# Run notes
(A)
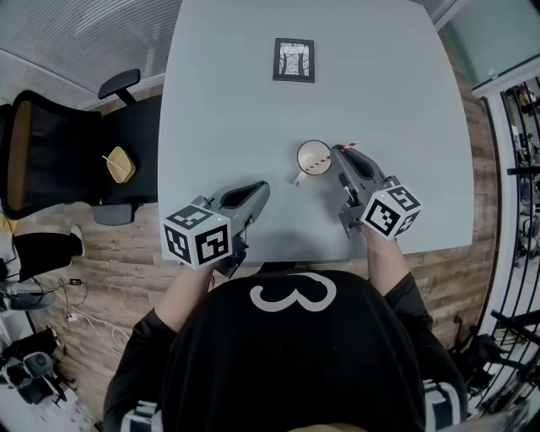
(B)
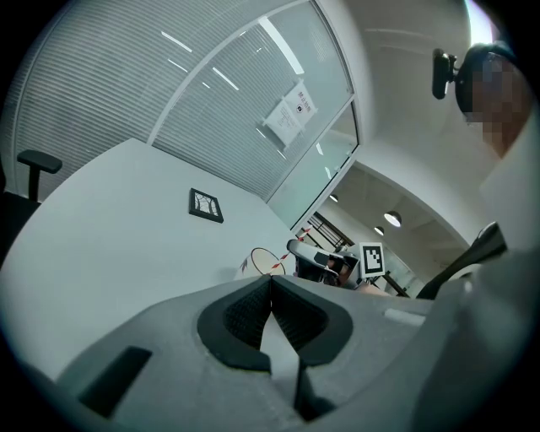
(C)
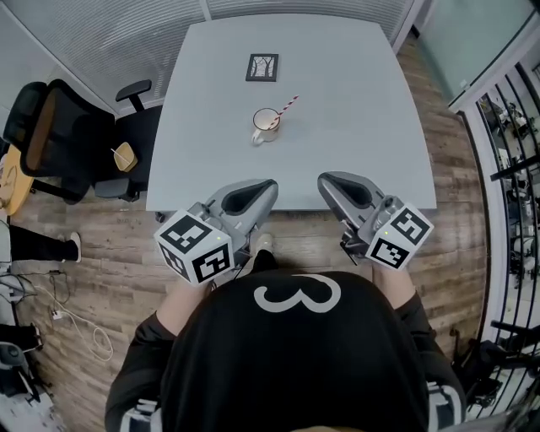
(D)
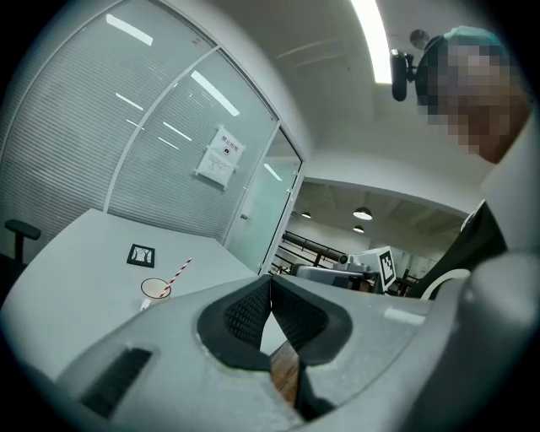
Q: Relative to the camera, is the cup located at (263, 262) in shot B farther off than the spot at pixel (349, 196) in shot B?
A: no
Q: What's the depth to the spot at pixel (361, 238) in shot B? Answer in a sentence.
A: It's roughly 475 cm from the lens.
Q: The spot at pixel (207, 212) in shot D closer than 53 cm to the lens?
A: no
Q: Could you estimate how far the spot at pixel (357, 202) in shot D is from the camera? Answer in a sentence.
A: Its depth is about 430 cm.
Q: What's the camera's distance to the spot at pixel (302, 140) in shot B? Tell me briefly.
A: Somewhere near 108 cm.
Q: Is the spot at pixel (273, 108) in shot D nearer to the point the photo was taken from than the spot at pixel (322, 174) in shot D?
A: yes
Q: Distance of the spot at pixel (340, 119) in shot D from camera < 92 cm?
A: no
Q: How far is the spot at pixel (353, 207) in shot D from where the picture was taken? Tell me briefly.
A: Looks like 485 cm.
